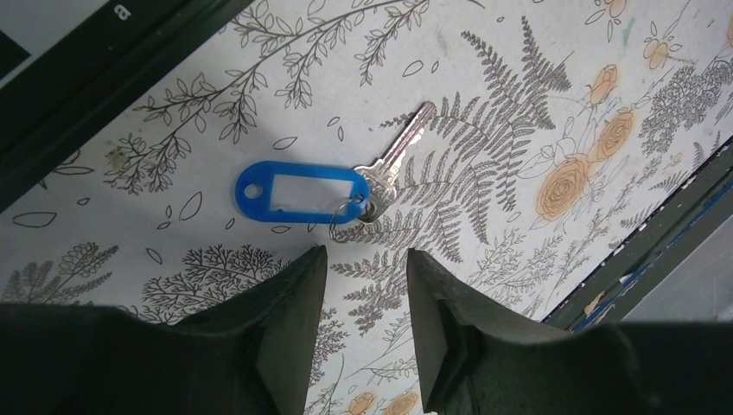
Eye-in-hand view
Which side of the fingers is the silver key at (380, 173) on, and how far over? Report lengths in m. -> Looks like 0.007 m to the right.
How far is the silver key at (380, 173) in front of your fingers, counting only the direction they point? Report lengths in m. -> Roughly 0.023 m.
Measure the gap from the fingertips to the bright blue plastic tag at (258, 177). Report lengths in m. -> My estimate: 0.053 m.
